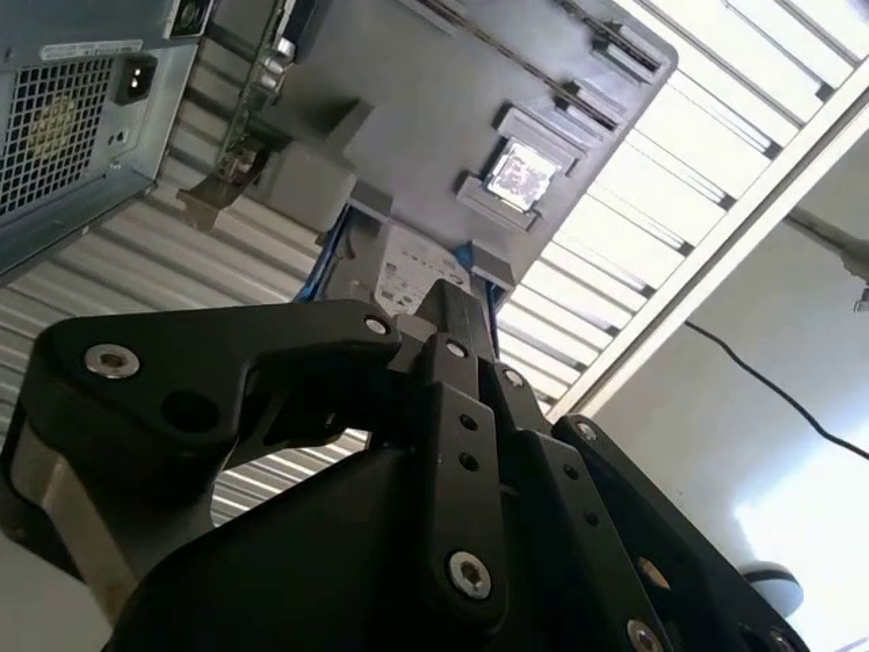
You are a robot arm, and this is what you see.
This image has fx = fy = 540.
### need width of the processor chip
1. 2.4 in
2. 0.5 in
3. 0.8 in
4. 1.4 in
4.

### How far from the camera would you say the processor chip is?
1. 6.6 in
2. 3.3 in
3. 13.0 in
3.

